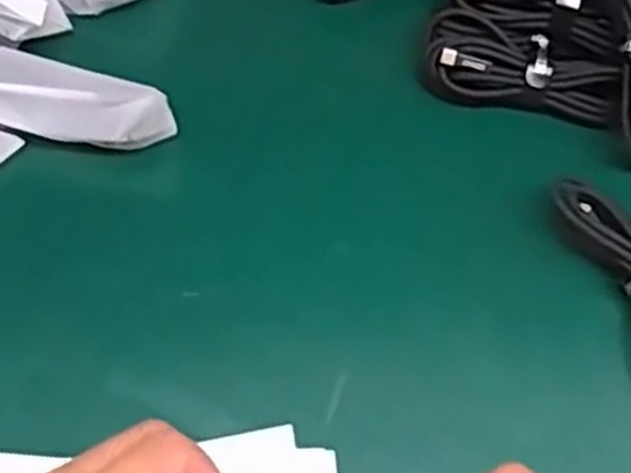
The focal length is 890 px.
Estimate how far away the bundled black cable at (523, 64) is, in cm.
45.5
